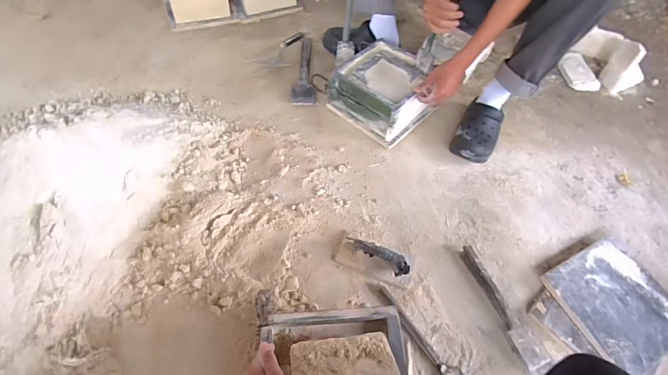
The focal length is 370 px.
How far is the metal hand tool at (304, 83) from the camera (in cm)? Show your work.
Edges: (303, 38), (303, 105)
Actual size parallel to the image plane ≈ 22.0 cm
Apparent size = 105 − 38 = 67 px
Depth = focal length × actual size ÷ apparent size = 370 × 22.0 ÷ 67 = 121.5 cm
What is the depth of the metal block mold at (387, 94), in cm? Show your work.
Edges: (344, 119), (415, 55)
Actual size parallel to the image plane ≈ 27.8 cm
Apparent size = √((415 − 344)² + (119 − 55)²) = 96 px
Depth = focal length × actual size ÷ apparent size = 370 × 27.8 ÷ 96 = 107.1 cm
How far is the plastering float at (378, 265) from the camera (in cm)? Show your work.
Edges: (338, 247), (411, 275)
Actual size parallel to the image plane ≈ 18.2 cm
Apparent size = √((411 − 338)² + (275 − 247)²) = 78 px
Depth = focal length × actual size ÷ apparent size = 370 × 18.2 ÷ 78 = 86.3 cm
